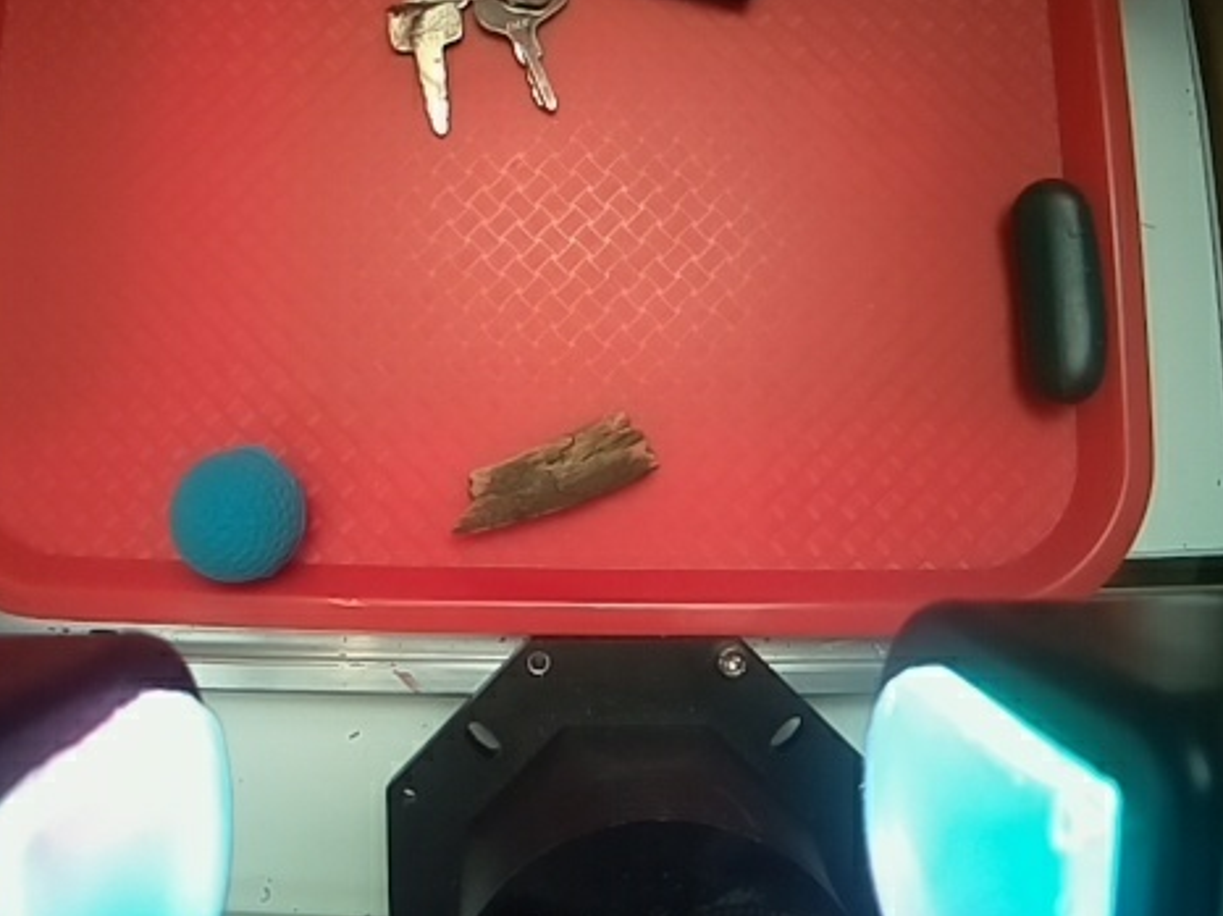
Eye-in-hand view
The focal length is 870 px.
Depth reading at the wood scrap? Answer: Roughly 29.5 cm.
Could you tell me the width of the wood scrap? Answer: Roughly 2.3 cm.
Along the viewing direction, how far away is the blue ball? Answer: Roughly 27.9 cm.
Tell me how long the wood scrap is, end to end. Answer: Roughly 6.7 cm.
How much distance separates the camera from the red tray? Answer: Roughly 30.9 cm.
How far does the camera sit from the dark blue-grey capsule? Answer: Roughly 28.5 cm.
